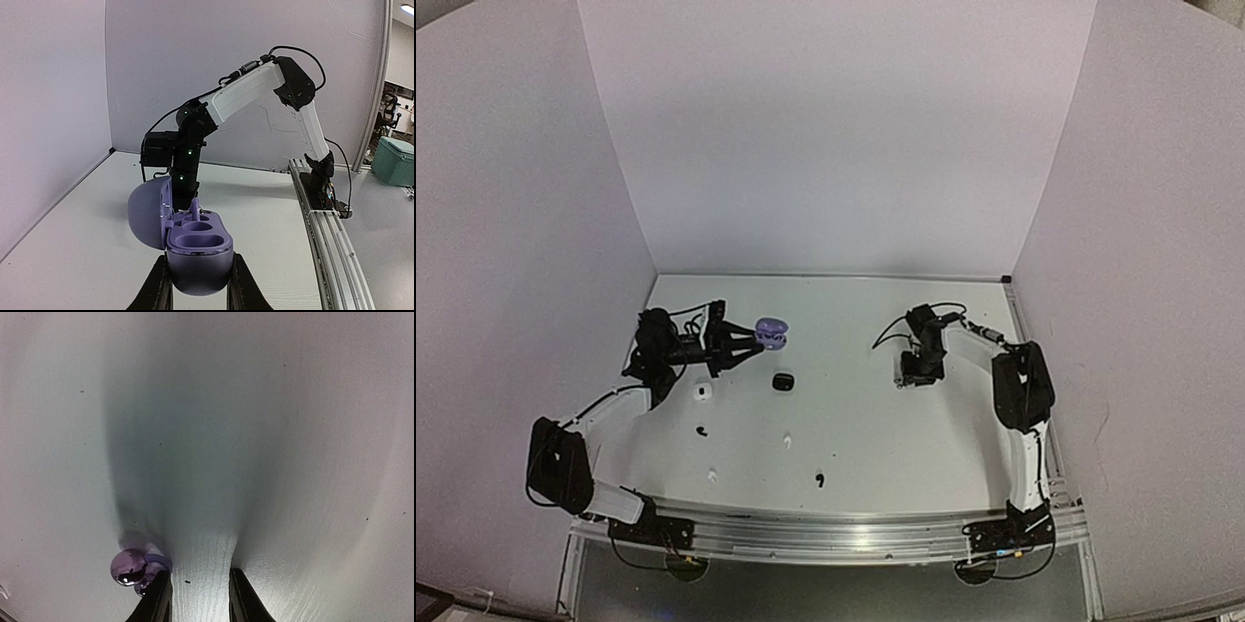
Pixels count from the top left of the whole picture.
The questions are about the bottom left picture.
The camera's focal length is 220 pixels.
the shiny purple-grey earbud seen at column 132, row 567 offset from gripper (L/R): left by 3.0 cm
